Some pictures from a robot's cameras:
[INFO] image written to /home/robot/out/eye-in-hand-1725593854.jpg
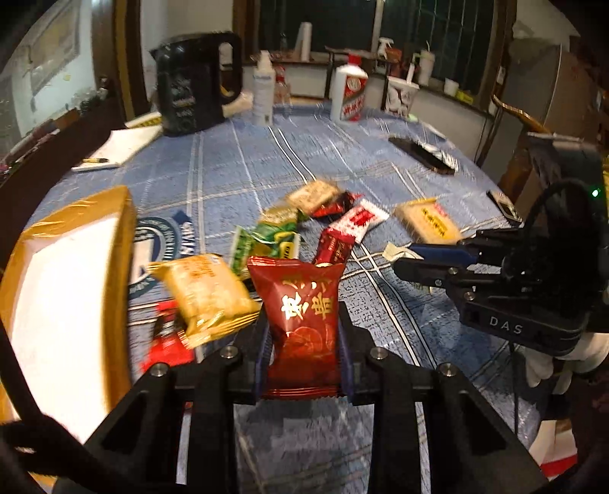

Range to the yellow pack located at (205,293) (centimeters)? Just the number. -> 14.6
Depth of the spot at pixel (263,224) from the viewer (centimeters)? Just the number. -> 21.6
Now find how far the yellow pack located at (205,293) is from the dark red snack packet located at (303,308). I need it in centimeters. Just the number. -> 8.1
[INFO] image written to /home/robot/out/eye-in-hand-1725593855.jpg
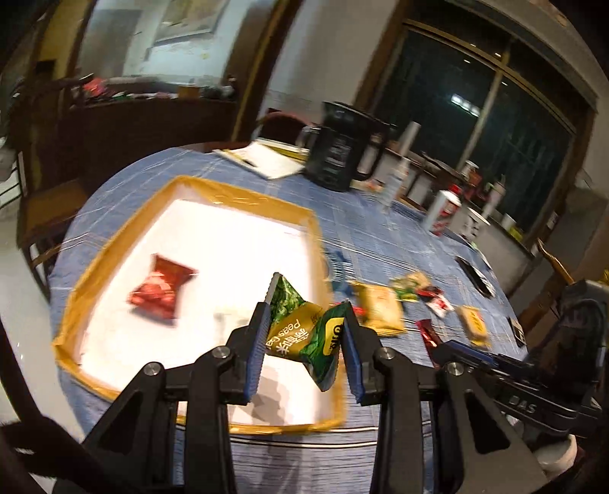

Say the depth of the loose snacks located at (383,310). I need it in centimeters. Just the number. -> 26.7
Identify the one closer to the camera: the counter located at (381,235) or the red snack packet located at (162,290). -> red snack packet
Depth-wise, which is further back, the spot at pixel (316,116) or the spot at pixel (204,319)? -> spot at pixel (316,116)
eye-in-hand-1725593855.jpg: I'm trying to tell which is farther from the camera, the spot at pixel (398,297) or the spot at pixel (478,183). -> spot at pixel (478,183)
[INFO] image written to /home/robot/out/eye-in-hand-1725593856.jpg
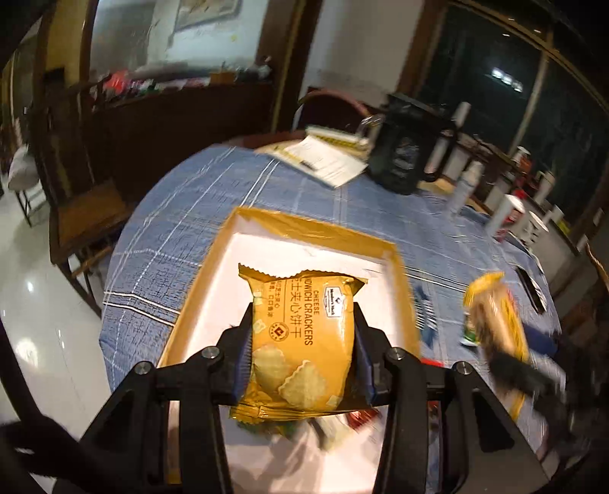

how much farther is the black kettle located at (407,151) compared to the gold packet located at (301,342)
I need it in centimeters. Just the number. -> 37.0
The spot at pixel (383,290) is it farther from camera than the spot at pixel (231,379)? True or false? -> true
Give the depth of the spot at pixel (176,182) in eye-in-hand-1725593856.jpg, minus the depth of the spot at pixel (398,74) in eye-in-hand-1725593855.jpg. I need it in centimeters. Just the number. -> -91.1
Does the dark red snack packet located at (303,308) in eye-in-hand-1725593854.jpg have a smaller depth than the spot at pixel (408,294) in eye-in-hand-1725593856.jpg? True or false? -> true
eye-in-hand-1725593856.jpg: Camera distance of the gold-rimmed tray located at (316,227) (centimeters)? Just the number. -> 31.2
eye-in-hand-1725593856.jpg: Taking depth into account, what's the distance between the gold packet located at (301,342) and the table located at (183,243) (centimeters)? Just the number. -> 25.6
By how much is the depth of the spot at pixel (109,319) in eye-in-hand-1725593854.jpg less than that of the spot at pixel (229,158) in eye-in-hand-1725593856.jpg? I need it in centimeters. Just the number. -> 36.8
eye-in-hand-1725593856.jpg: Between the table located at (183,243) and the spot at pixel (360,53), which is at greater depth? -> spot at pixel (360,53)
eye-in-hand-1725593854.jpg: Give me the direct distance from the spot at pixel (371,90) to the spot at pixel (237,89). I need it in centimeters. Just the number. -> 116.9
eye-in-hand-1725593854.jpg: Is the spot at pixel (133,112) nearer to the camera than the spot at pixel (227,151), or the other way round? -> spot at pixel (227,151)
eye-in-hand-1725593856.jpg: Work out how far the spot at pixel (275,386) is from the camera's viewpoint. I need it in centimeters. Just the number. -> 8.7
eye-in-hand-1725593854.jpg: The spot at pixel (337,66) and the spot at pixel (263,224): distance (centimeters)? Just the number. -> 146.3
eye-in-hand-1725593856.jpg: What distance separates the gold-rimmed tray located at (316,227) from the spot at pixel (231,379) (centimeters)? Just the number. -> 26.0
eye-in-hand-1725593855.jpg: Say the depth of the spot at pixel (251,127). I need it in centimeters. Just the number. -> 176.4
